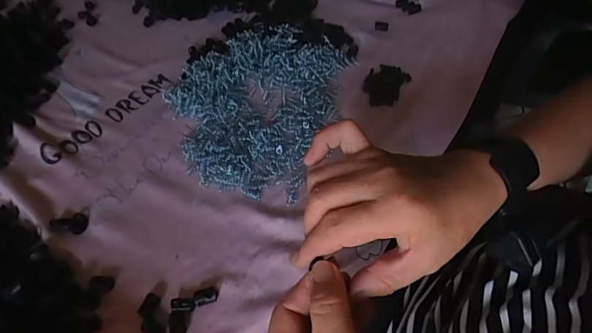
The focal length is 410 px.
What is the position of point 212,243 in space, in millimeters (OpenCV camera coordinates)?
(-83, 76, 403)

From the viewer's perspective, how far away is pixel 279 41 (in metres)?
0.587

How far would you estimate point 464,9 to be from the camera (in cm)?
62.6

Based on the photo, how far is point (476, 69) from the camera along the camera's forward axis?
58.3 centimetres

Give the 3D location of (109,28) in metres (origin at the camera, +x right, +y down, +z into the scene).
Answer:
(-0.306, -0.227, 0.668)

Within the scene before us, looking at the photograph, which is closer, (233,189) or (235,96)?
(233,189)

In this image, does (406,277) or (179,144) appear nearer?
(406,277)

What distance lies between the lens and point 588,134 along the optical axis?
0.322 meters

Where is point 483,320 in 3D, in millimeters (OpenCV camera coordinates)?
(139, 114, 301)

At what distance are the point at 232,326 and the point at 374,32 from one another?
45.7 centimetres

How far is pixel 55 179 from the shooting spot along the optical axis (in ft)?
1.508

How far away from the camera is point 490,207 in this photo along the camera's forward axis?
280 mm

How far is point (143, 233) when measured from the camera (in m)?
0.415

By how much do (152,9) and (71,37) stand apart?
13.6cm

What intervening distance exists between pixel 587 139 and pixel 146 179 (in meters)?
0.423

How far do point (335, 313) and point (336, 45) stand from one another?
0.432m

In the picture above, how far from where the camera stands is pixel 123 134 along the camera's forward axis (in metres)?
0.505

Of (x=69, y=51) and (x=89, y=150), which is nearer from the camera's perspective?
(x=89, y=150)

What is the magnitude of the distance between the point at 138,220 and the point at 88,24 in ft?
1.374

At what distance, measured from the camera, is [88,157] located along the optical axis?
482mm

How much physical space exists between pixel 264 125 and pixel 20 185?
0.925 ft

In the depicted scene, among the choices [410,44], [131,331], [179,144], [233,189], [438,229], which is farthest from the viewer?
[410,44]

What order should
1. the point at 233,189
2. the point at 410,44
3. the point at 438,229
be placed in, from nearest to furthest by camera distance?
1. the point at 438,229
2. the point at 233,189
3. the point at 410,44
